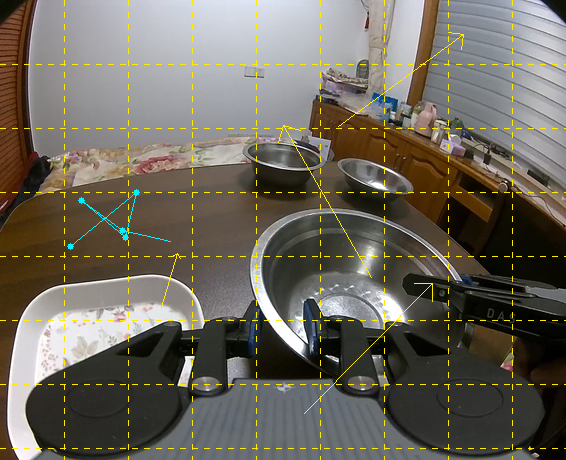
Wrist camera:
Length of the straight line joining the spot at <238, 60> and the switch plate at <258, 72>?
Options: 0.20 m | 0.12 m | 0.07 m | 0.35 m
0.20 m
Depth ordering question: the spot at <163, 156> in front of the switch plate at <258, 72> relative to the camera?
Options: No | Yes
Yes
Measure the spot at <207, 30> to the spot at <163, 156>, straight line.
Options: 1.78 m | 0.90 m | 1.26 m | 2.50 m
1.26 m
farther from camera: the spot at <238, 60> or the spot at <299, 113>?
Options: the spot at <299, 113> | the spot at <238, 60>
the spot at <299, 113>
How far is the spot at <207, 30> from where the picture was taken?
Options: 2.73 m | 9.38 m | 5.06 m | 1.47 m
1.47 m
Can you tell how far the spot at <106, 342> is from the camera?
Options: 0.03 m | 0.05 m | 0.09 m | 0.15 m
0.15 m
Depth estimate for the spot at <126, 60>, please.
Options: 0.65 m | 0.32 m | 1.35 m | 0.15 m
1.35 m
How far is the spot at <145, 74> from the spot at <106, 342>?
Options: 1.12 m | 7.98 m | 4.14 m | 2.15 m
2.15 m
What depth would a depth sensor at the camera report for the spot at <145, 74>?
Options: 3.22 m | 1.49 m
1.49 m
